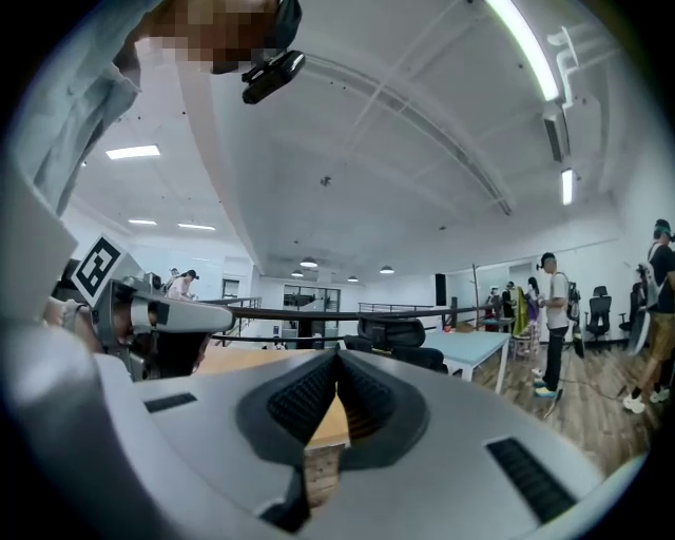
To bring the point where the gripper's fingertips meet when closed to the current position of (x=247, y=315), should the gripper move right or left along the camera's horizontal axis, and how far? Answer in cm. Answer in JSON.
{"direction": "left", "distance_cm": 70.6}

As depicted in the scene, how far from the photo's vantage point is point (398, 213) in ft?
13.827

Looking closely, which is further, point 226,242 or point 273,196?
point 226,242

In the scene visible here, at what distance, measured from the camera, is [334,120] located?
1.890 metres

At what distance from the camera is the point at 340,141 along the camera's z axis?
227.0 cm

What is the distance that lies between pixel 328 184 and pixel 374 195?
65.38 inches

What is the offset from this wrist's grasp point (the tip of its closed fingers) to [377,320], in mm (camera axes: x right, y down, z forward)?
(176, 185, 582)

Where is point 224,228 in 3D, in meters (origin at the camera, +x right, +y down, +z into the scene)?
(-4.054, -1.382, 4.743)

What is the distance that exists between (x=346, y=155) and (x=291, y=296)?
578.0 centimetres

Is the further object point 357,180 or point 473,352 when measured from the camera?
point 357,180

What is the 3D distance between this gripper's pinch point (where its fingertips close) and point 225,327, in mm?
116

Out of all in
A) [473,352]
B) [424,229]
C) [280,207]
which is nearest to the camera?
[473,352]

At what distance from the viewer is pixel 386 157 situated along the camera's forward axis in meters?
2.526

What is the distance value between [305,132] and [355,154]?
96.9 centimetres

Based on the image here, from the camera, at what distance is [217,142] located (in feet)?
2.719

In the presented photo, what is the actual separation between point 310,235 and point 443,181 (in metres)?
4.433

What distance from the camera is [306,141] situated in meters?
2.262

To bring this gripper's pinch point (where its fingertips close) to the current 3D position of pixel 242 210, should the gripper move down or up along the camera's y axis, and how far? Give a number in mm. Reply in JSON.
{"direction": "up", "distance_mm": 876}

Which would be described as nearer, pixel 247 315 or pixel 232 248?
pixel 247 315

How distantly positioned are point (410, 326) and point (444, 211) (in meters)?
4.552

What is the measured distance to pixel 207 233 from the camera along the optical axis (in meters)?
4.705

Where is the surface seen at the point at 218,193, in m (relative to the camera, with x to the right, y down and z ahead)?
(-1.368, -0.840, 1.436)

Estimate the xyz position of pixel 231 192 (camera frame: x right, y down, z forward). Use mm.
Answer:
(-1200, -835, 1457)

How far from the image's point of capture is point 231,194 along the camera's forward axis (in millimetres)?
1490

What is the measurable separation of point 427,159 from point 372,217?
7.399 ft

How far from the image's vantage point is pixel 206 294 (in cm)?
429.5

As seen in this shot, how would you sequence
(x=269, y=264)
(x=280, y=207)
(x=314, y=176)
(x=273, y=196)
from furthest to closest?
(x=269, y=264)
(x=280, y=207)
(x=273, y=196)
(x=314, y=176)
